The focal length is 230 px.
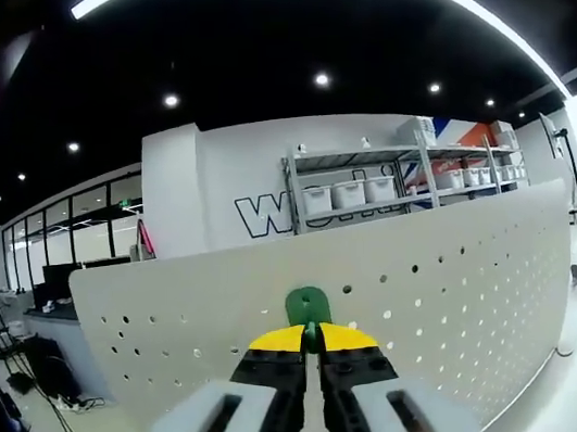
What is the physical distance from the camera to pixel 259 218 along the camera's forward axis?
256.3 centimetres

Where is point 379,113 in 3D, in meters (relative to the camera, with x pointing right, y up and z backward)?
(1.345, 1.554, -3.013)

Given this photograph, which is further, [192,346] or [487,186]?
[487,186]

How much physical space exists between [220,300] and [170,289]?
33 millimetres

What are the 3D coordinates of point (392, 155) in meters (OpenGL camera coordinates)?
(1.225, 0.721, -2.457)

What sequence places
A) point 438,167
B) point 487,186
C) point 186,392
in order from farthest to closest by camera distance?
point 438,167 → point 487,186 → point 186,392

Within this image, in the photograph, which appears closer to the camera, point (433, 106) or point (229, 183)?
point (229, 183)

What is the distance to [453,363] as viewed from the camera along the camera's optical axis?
0.437 ft

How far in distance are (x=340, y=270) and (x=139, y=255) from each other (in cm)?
243.4

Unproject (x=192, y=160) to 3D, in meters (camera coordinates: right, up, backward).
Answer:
(-1.049, 0.605, -2.305)

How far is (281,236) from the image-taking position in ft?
8.402

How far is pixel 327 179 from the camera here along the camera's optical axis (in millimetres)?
2689

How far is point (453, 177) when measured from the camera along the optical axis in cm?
224.9

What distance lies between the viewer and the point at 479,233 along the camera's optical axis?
145 mm

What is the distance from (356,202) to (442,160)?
193.2cm

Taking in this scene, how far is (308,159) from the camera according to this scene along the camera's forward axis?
2.139m

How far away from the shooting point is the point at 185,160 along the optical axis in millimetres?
2297

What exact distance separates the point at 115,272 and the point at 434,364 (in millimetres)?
253

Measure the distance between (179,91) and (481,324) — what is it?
3017 millimetres

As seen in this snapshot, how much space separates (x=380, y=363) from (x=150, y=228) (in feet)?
8.533

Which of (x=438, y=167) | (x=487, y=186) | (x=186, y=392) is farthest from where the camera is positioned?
(x=438, y=167)

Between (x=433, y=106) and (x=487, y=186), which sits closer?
(x=487, y=186)

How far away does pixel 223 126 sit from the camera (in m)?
2.674
